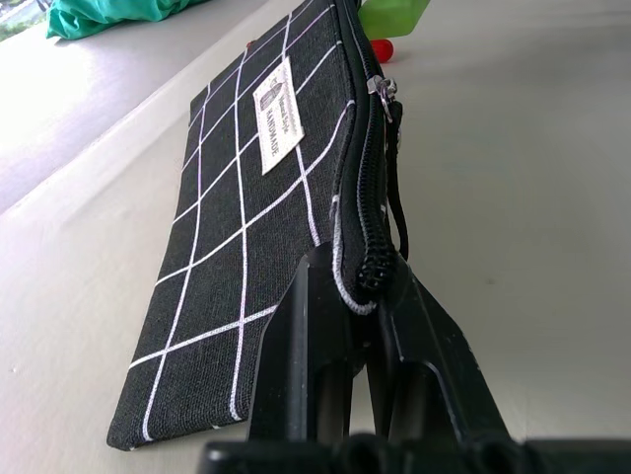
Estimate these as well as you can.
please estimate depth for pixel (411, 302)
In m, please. 0.068 m
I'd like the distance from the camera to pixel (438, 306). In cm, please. 7.0 cm
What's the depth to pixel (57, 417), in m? 0.127 m
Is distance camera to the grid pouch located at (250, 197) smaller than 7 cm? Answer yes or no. No
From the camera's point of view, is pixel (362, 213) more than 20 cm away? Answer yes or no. No
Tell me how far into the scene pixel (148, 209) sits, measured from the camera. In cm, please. 19.6 cm
